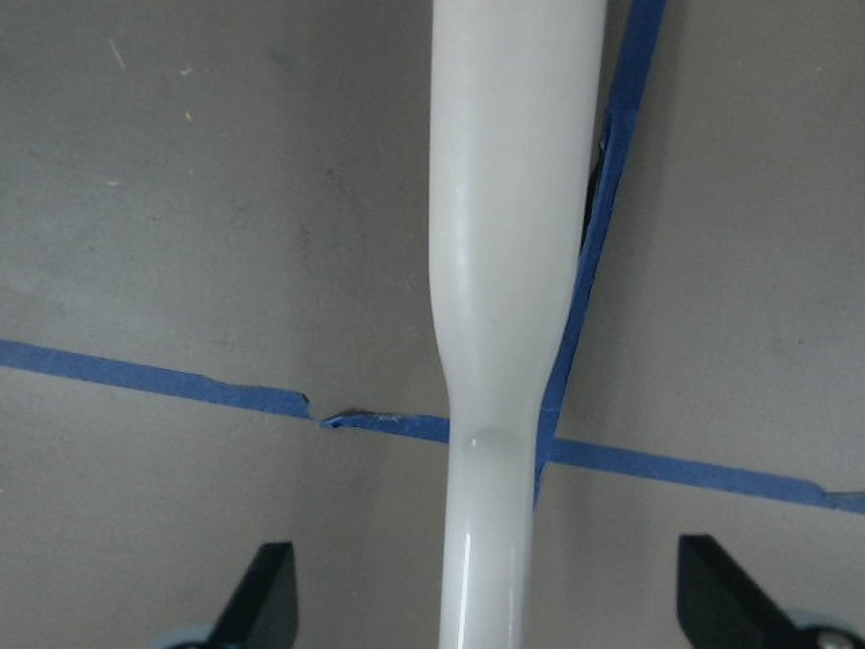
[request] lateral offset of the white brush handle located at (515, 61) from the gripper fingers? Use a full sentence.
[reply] Seen from the wrist camera, the white brush handle located at (515, 61) is offset from the fingertips by 0.6cm right.
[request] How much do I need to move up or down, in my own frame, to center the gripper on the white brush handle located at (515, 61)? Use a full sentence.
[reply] In the wrist camera image, the vertical offset of the white brush handle located at (515, 61) from the gripper's pointing line is 11.8cm up.
